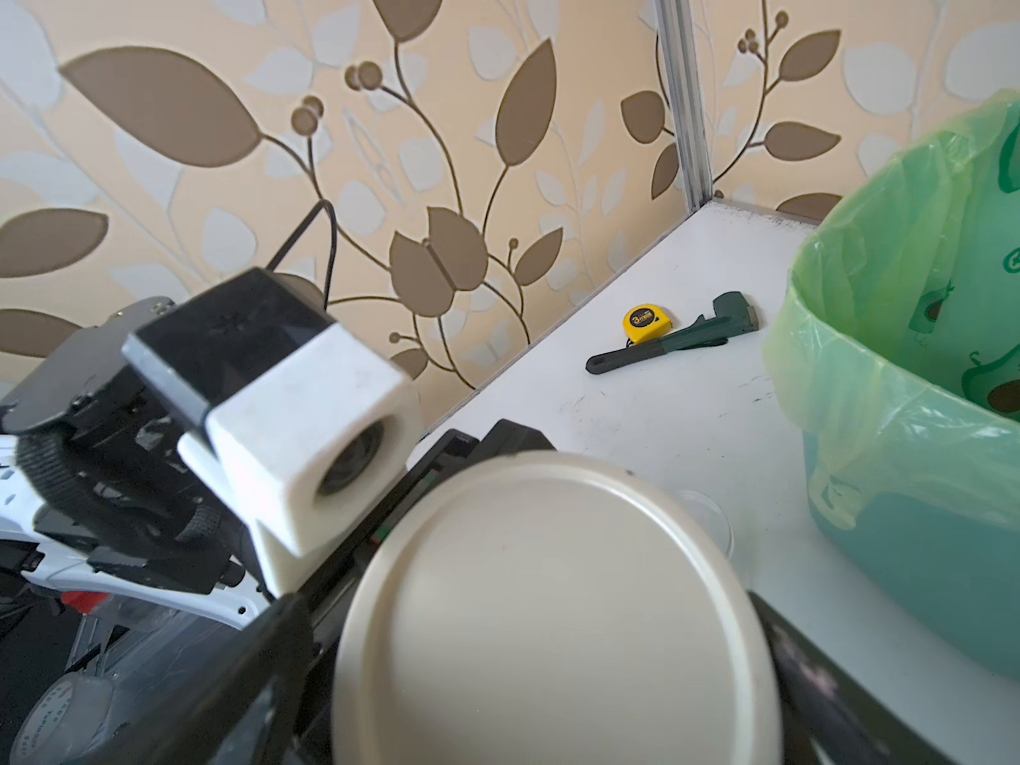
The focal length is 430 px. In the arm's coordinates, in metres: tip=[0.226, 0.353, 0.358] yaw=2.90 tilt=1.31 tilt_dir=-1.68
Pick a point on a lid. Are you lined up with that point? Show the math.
Lid: pixel (551, 662)
Spot straight below the gripper: (514, 619)
Offset right in the picture ≈ 0.008 m
Offset up in the picture ≈ -0.009 m
Picture right, in the arm's axes = (cos(yaw), sin(yaw)) = (cos(2.90), sin(2.90)) = (-0.971, 0.239)
Picture up, in the arm's axes = (-sin(yaw), cos(yaw)) = (-0.239, -0.971)
Move = offset right × picture right + offset up × picture up = 0.008 × (-0.971, 0.239) + (-0.009) × (-0.239, -0.971) = (-0.006, 0.011) m
Target = tip + move = (0.226, 0.353) + (-0.006, 0.011) = (0.220, 0.364) m
Length of the move = √((-0.006)² + 0.011²) = 0.013 m
Lined up (within 0.02 m)? 0.013 < 0.02, so yes
